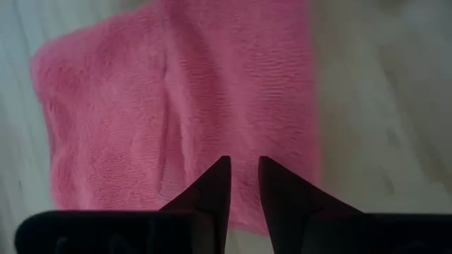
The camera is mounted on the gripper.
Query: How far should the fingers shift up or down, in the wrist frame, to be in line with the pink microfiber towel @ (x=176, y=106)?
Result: Move 1.8 cm up.
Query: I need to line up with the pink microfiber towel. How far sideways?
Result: I'd say 4.4 cm left.
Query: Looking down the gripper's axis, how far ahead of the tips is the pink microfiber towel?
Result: 5.0 cm or so.
